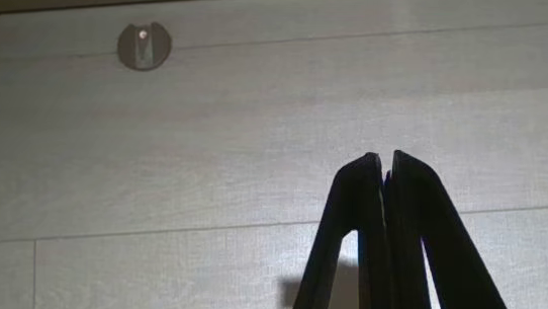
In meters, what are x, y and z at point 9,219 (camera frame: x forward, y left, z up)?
(0.698, 0.270, -0.067)

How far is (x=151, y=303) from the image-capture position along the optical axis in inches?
26.02

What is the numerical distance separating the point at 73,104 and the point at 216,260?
0.227 m

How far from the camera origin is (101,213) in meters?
0.688

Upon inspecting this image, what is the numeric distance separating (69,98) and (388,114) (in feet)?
1.102

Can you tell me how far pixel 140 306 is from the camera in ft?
2.171

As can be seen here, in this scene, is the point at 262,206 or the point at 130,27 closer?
the point at 262,206

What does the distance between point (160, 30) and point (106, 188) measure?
177 mm

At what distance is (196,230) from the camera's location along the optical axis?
0.673 m

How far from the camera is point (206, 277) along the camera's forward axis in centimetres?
66.1

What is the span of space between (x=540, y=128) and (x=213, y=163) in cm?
33.6

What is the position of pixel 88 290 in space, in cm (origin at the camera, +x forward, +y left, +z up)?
(67.1, 18.5, -13.6)

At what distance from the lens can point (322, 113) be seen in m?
0.687

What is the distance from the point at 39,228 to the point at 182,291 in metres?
0.162

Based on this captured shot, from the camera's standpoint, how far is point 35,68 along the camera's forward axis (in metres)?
0.732

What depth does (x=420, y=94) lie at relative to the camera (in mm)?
680

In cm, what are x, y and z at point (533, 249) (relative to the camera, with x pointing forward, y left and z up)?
(63.2, -25.7, -9.4)

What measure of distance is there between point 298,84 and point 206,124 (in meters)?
0.104

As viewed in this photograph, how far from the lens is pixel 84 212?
690mm
